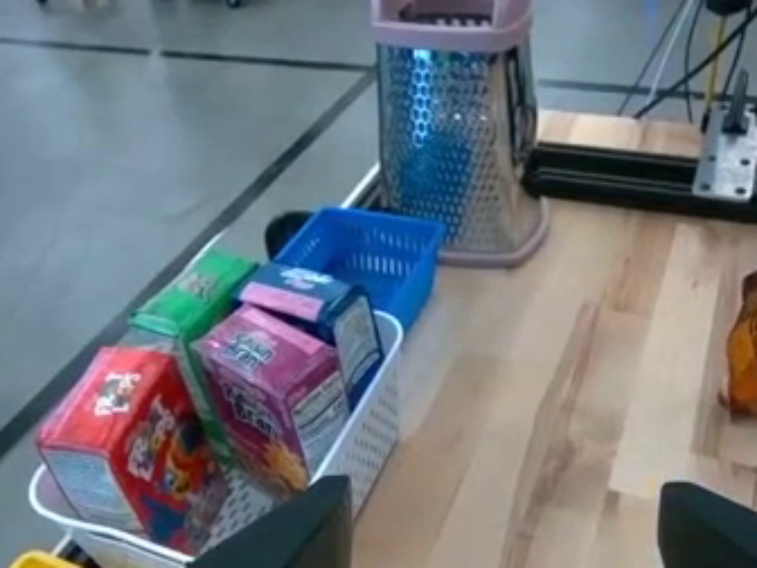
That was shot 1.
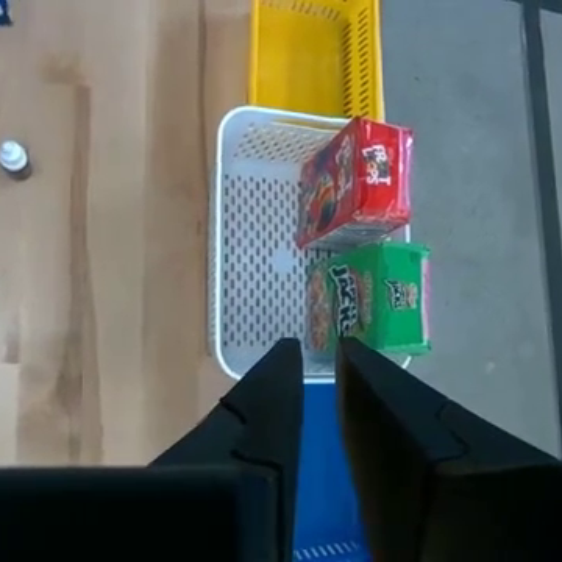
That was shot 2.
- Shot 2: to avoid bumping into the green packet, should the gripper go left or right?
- left
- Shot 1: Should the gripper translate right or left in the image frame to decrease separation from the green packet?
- left
